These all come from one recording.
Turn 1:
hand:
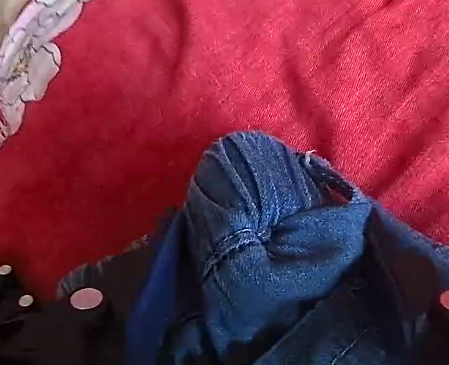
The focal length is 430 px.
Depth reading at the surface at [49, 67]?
0.216 m
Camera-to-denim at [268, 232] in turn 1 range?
0.107 m
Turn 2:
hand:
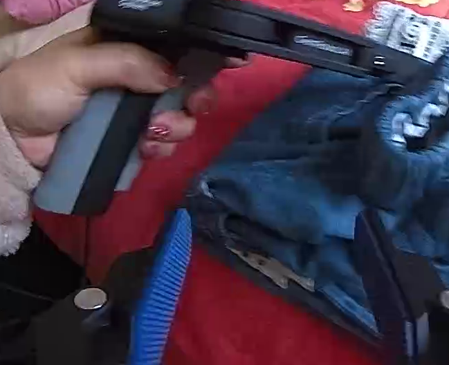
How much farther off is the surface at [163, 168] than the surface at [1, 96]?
0.105 m
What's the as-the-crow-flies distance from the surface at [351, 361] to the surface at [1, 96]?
0.201 m
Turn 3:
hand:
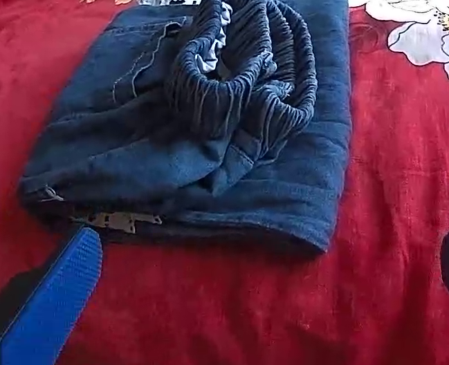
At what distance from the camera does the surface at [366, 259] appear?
0.189 m
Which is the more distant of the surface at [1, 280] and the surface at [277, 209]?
The surface at [1, 280]
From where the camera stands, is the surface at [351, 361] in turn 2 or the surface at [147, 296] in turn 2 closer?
The surface at [147, 296] in turn 2
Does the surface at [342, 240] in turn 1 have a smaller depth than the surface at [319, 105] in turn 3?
Yes
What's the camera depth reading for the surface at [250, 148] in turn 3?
0.197 m
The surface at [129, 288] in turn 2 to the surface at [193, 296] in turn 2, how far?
0.147 m
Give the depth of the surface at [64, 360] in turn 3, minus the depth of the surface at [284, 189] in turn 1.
0.126 m
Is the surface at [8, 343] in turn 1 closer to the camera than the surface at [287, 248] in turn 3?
Yes
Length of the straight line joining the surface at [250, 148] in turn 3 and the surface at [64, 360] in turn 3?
0.176 m
